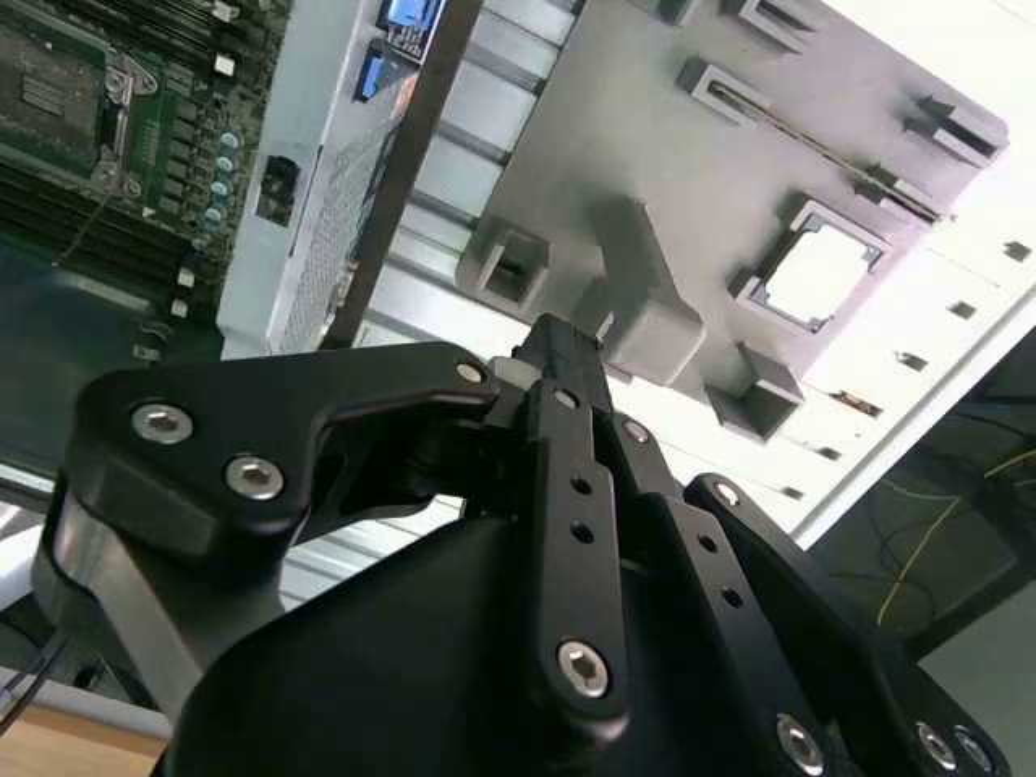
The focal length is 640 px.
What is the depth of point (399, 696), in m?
0.059
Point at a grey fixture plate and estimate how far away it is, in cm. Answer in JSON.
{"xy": [612, 128], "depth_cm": 32.4}
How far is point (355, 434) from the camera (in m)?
0.093
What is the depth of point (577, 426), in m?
0.112
